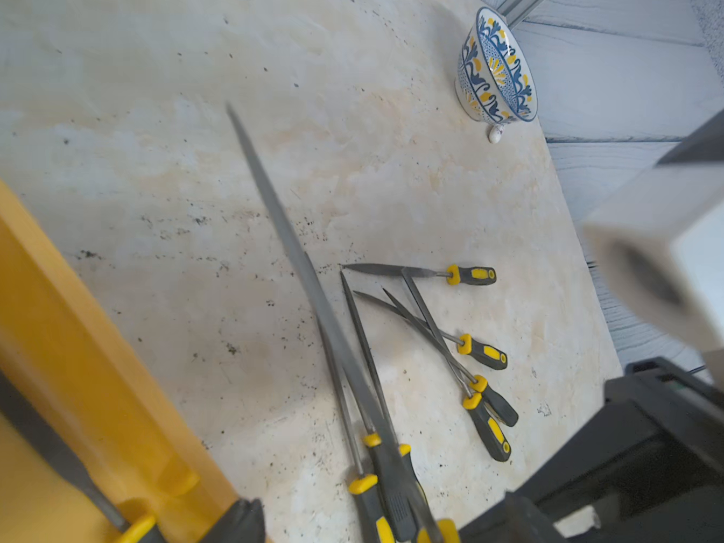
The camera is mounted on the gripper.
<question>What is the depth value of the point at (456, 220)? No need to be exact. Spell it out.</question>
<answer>Thirty-seven centimetres.</answer>
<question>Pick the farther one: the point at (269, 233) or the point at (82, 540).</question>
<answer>The point at (269, 233).</answer>
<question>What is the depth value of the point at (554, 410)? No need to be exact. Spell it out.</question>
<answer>Forty centimetres.</answer>
